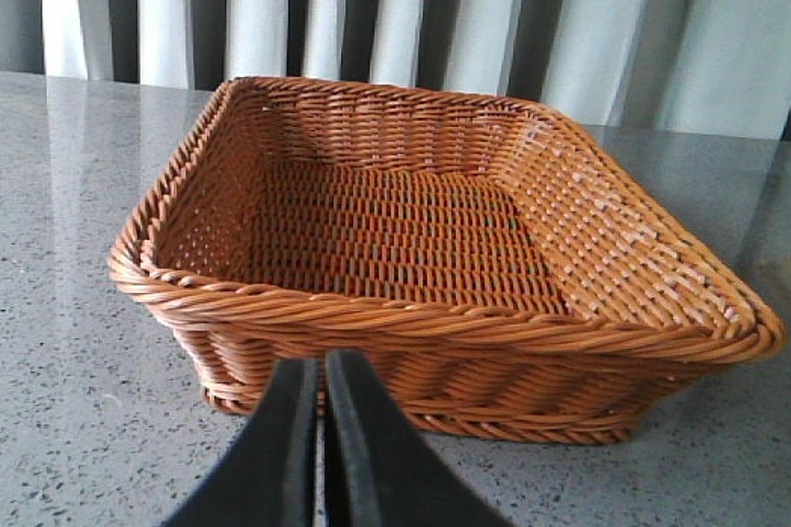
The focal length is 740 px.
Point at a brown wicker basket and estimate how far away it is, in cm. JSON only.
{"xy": [304, 317], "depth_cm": 24.4}
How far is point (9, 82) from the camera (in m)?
0.73
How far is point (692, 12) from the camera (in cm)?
75.4
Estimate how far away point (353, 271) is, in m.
0.40
